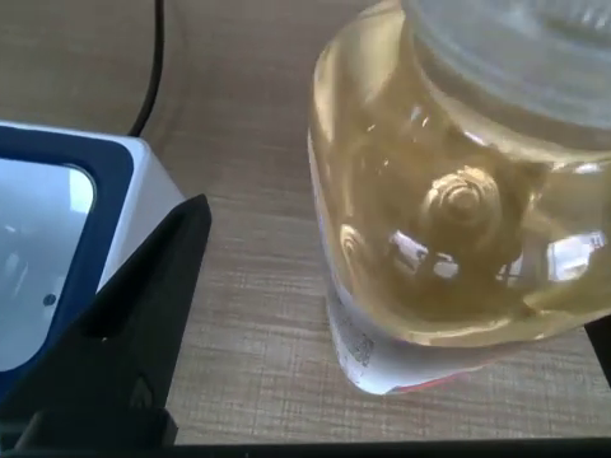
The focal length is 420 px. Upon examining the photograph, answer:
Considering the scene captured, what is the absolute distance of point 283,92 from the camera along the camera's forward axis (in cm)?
24.6

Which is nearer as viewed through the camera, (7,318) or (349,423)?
(7,318)

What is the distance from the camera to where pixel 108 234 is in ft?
0.426

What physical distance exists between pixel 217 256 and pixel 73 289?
0.081 meters

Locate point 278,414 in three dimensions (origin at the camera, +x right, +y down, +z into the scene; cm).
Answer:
(-1.1, 7.6, 16.9)

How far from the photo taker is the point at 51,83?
250 millimetres

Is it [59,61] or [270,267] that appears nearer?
[270,267]

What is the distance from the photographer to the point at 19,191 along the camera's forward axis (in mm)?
143

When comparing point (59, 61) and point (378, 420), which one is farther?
point (59, 61)

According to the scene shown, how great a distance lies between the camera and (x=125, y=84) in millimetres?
250

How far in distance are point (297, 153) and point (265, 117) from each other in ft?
0.103

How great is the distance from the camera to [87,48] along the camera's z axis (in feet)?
0.864

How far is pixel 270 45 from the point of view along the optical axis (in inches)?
10.42

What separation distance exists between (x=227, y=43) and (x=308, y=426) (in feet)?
0.752

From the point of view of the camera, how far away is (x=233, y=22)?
0.275m

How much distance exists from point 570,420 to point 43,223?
21.6 cm

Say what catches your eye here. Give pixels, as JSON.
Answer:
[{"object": "white paper label", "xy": [359, 363]}]

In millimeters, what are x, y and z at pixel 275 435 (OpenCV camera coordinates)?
(-12, 84, 167)
